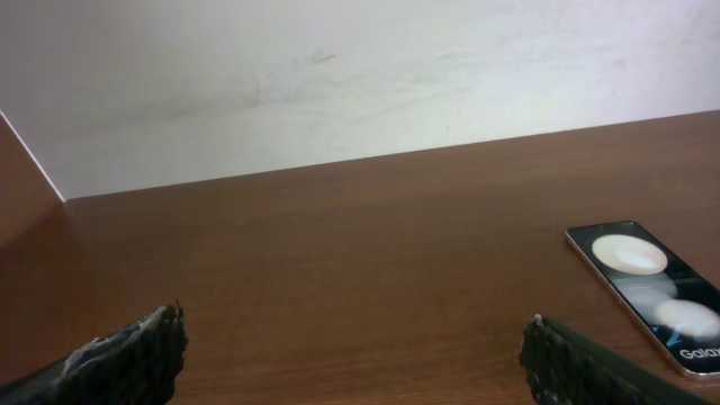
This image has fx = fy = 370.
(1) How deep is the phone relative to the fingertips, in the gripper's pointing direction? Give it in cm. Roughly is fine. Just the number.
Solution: 15
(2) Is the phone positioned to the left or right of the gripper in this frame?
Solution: right
